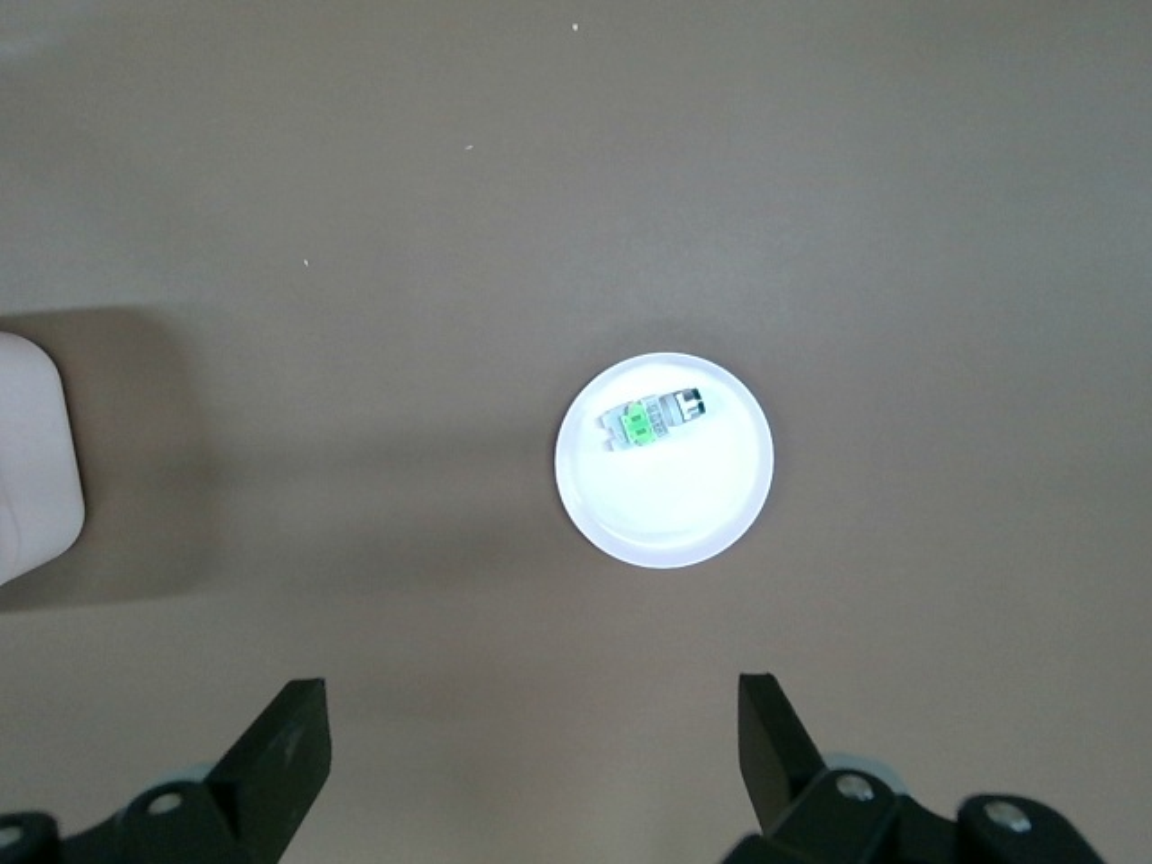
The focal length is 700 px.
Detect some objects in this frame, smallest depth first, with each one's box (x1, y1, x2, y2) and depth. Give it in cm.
white plastic container: [0, 333, 85, 583]; 53.7 cm
green clear plastic connector: [599, 389, 706, 450]; 57.2 cm
white round plate: [554, 353, 774, 569]; 60.7 cm

